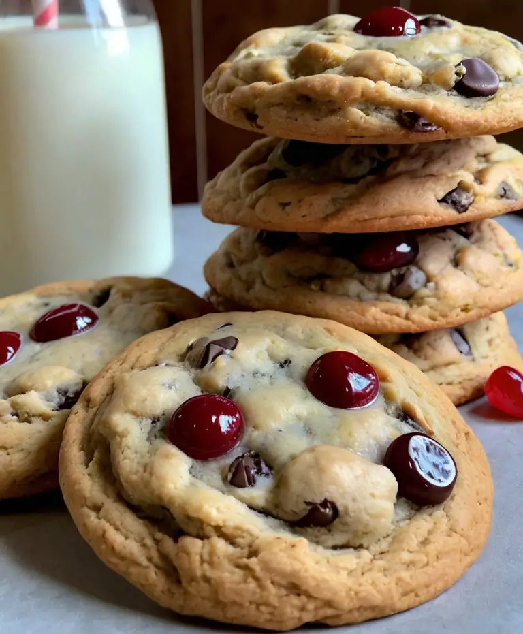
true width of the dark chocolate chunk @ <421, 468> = 15 mm
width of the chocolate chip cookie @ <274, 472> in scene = 83 mm
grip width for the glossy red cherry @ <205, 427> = 15 mm
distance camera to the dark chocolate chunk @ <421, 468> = 227 mm
